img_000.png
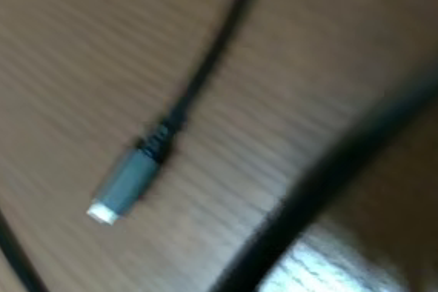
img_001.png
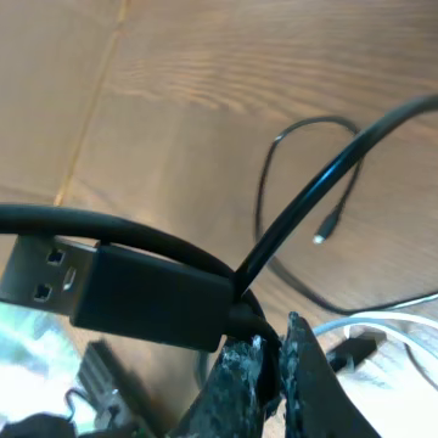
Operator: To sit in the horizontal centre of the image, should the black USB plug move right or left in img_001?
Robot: right
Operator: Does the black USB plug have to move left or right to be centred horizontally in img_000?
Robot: right
